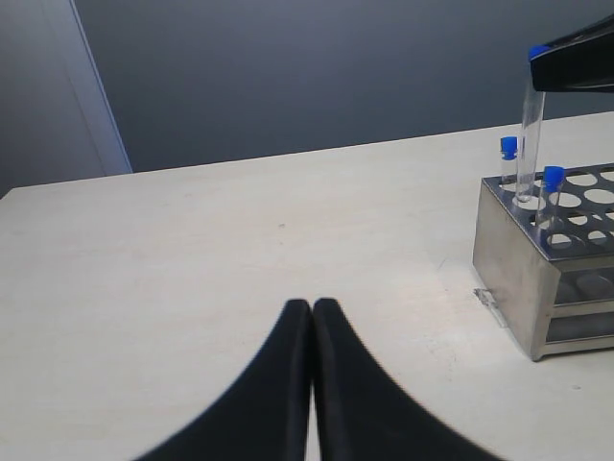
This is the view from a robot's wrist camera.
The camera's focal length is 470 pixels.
Point x=418, y=49 has a depth from the camera of 96 centimeters.
Of point x=306, y=292 and point x=604, y=390, the one nearer the lens is point x=604, y=390.
Point x=435, y=355 lies at roughly 36 centimeters from the camera.
Out of point x=490, y=411 and point x=172, y=102, the one further from the camera is point x=172, y=102.
The distance from the camera to point x=177, y=73 is 97 centimeters.
Point x=177, y=73 and point x=306, y=292 are 70 centimeters apart.
A string stretched from point x=172, y=102 to point x=418, y=49 would measure 52 centimeters.
